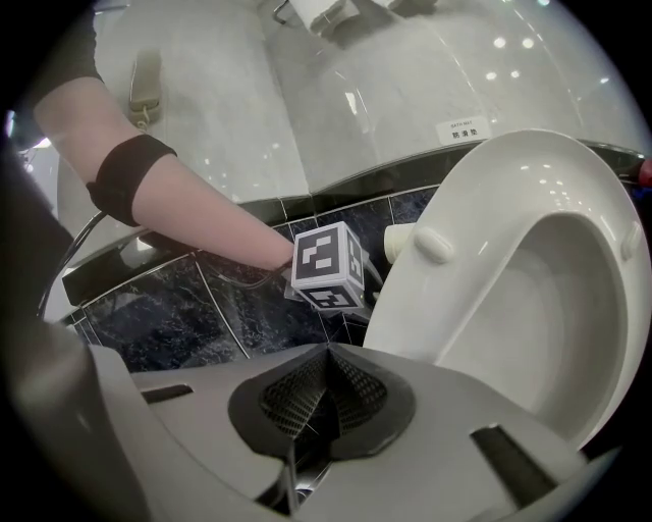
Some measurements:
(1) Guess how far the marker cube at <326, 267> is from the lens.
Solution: 15.9 centimeters.
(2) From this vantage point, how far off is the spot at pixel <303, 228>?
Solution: 42.8 centimeters.
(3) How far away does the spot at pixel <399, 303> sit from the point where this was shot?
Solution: 12.5 centimeters.
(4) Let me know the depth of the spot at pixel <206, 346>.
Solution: 22.8 centimeters.
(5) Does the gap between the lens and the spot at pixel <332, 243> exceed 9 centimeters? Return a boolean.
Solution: True
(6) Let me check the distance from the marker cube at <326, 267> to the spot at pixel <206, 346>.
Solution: 28.8 centimeters.
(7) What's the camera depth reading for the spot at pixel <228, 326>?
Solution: 26.7 centimeters.
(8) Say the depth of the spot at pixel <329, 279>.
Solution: 15.3 centimeters.
